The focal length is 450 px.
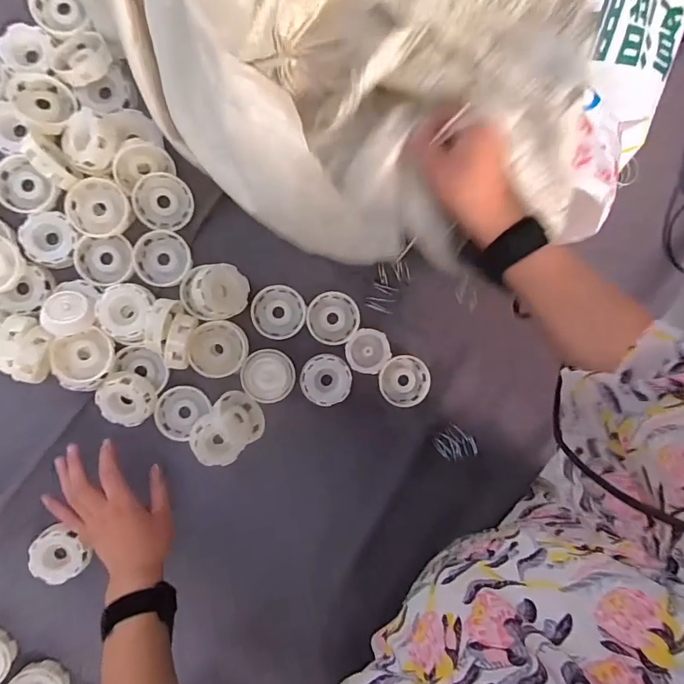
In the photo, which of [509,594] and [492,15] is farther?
[492,15]

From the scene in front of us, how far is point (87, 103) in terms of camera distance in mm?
480

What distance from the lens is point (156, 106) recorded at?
386 mm

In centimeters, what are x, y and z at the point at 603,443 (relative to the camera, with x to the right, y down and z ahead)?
(21.0, 8.2, 35.8)

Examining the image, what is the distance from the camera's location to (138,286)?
485 mm

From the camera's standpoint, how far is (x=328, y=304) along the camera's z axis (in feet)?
1.760

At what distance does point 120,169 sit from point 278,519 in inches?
18.19

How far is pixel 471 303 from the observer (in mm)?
513

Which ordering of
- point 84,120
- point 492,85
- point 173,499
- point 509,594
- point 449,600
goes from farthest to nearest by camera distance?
1. point 173,499
2. point 84,120
3. point 492,85
4. point 449,600
5. point 509,594

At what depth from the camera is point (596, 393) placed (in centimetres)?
34.3

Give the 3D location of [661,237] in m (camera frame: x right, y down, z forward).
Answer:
(0.399, -0.131, 0.558)

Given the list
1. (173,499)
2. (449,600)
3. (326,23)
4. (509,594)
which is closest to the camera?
(509,594)

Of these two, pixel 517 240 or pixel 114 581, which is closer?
pixel 517 240

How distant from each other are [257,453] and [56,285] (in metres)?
0.312

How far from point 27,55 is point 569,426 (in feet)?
2.174

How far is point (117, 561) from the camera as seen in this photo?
43.3 centimetres

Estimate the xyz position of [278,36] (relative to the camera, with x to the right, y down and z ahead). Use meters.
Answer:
(-0.055, -0.262, 0.384)

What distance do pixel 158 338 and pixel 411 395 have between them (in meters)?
0.299

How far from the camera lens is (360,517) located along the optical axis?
23.17 inches

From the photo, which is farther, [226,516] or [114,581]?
[226,516]

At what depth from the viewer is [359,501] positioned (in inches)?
23.26

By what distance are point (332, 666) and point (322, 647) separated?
0.95 inches

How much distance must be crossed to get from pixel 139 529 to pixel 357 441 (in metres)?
0.273
